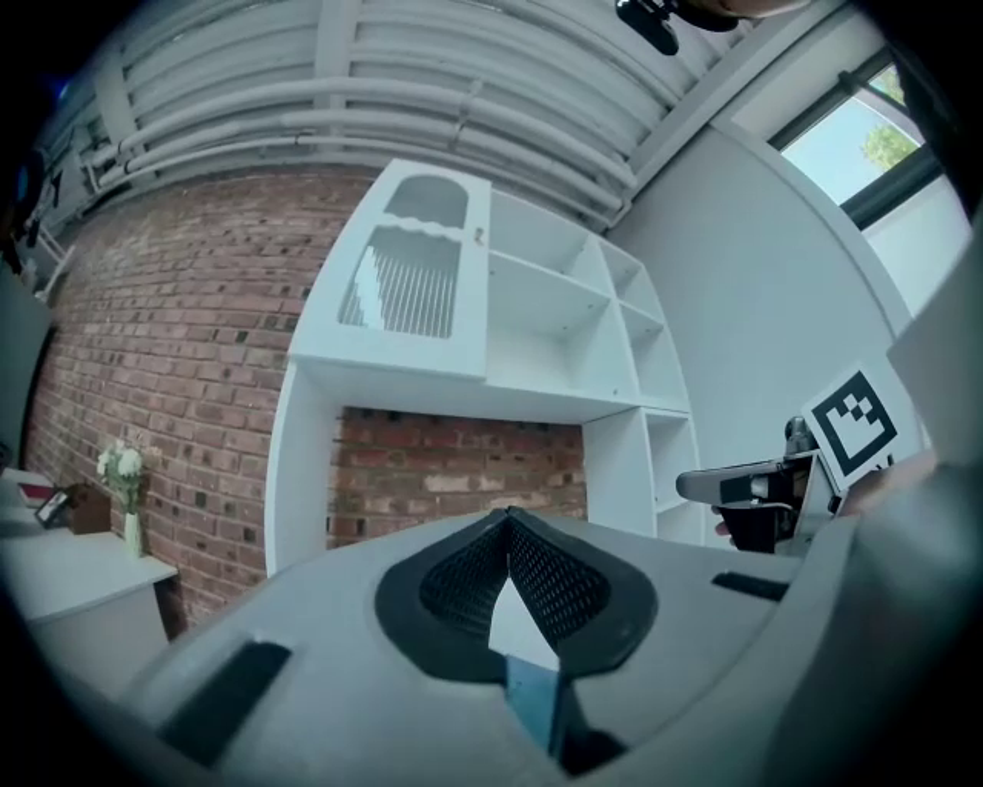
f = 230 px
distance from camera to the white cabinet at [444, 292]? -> 38.0 cm.
